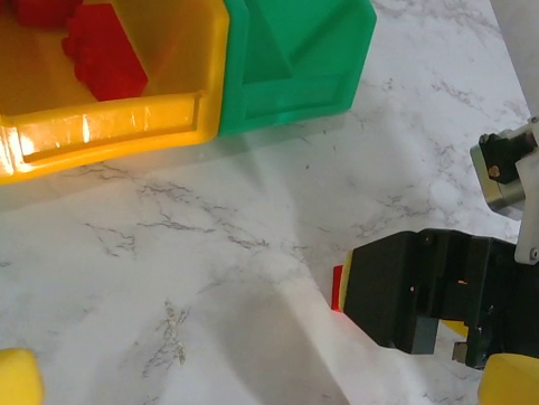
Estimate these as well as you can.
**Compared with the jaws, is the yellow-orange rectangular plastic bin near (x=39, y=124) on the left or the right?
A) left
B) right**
A

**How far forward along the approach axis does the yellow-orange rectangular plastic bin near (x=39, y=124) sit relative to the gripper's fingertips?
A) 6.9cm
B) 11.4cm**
B

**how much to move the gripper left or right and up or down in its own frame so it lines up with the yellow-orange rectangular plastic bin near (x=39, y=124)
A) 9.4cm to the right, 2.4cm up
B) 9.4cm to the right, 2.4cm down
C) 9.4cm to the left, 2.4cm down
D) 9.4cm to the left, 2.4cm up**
D

